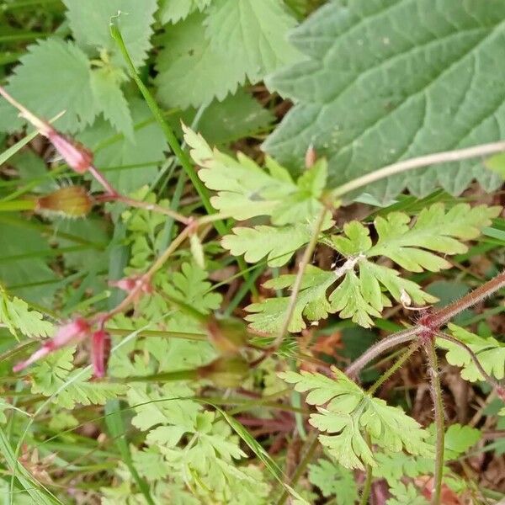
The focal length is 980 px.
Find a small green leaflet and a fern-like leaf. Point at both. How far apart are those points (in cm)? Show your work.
Small green leaflet: at (363, 264), depth: about 19.6 cm
Fern-like leaf: at (356, 419), depth: about 19.6 cm
Gap across the image: about 3.1 cm
Depth gap = 19.6 - 19.6 = 0.0 cm
Total distance = sqrt(gap across the image^2 + depth gap^2) = sqrt(3.1^2 + 0.0^2) = 3.1 cm
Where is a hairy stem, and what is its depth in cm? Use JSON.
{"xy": [300, 278], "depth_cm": 16.5}
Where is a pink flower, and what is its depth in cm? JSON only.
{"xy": [57, 341], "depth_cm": 15.5}
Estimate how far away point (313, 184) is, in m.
0.155
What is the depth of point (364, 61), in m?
0.170
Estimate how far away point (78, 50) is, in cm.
25.5
